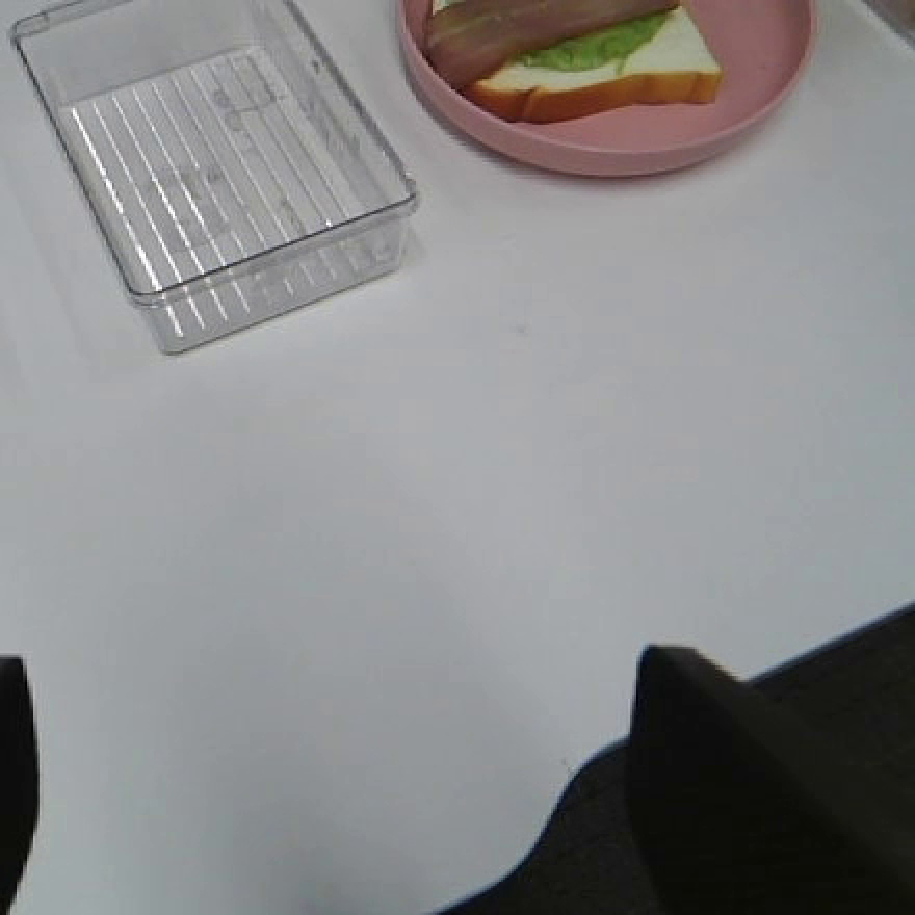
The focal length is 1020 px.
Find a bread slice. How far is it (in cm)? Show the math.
Position in the image: (672, 71)
Edges: (498, 116), (708, 49)
Span in the image = √((708 − 498)² + (116 − 49)²) = 220 px
Actual span ≈ 10.8 cm
Depth = focal length × actual span ÷ span in the image = 1020 × 10.8 ÷ 220 = 50.1 cm
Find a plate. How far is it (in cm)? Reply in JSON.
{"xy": [760, 40], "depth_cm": 53.3}
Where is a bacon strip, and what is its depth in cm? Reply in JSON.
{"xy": [473, 36], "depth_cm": 51.2}
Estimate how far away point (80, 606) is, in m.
0.41
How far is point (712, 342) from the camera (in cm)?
45.8
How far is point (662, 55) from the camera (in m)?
0.51
